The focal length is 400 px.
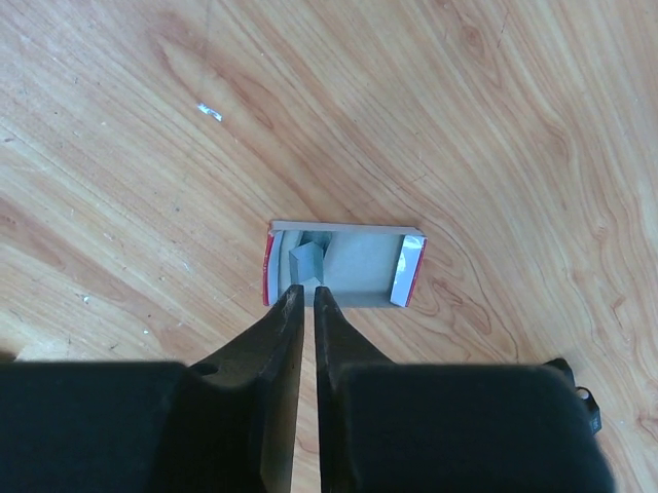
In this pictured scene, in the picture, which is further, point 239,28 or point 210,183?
point 210,183

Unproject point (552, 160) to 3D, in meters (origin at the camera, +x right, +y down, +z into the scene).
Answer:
(0.101, -0.037, 0.176)

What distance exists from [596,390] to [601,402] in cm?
1.5

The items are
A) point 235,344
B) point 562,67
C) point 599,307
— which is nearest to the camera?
point 235,344

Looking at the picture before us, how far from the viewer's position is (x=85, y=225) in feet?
0.516

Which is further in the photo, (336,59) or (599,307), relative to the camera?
(599,307)

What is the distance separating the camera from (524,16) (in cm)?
14.6

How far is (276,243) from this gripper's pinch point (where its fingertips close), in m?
0.031

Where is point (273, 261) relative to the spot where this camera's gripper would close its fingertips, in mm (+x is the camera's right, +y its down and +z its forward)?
(-16, -12, 22)

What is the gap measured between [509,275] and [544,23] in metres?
0.114

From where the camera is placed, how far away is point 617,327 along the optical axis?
0.235 metres

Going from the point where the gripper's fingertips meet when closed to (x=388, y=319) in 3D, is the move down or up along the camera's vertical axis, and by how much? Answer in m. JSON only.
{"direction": "down", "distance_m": 0.019}

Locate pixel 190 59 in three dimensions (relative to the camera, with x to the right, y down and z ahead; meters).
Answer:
(-0.046, -0.063, 0.136)

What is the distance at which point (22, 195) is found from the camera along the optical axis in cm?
14.8

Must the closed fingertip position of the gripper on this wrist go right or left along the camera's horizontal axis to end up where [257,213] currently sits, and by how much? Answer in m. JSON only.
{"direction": "left", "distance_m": 0.022}

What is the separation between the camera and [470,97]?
157mm

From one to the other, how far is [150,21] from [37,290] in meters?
0.119

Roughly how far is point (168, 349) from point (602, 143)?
0.726 feet

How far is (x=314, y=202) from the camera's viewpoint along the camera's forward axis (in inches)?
6.61

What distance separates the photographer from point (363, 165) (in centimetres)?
16.4

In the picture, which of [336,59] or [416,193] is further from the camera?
[416,193]

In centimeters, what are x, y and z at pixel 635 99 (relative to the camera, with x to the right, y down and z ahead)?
(13.2, -6.2, 16.8)

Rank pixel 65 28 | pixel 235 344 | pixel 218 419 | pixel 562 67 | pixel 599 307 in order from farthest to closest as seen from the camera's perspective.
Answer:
1. pixel 599 307
2. pixel 562 67
3. pixel 65 28
4. pixel 235 344
5. pixel 218 419

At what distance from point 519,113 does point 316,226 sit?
96 mm

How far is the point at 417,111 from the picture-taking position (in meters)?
0.156

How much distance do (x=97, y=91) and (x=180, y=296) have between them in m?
0.088

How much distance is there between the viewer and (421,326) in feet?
0.688
